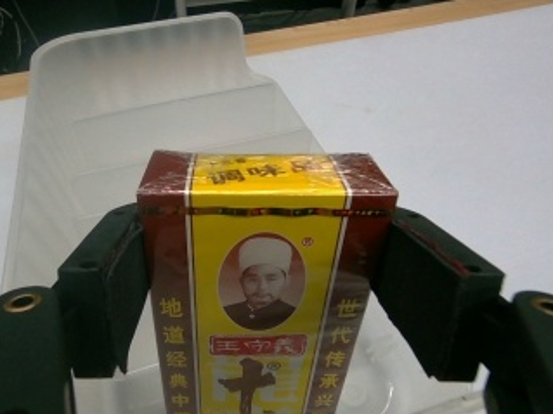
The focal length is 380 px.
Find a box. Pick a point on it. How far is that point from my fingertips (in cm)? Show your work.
Where the fingertips would meet: at (255, 233), depth ~ 11.4 cm
Box: at (266, 224), depth ~ 8.2 cm
Forward = object depth - fingertip depth = 8.2 - 11.4 = -3.2 cm
Right of the fingertips ~ 0.0 cm
Down from the fingertips ~ -0.4 cm
Straight-line distance = sqrt(forward**2 + right**2 + down**2) = sqrt((-3.2)**2 + 0.0**2 + (-0.4)**2) = 3.2 cm
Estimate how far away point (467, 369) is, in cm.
6.8
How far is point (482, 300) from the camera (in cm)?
6.4
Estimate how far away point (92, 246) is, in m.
0.073
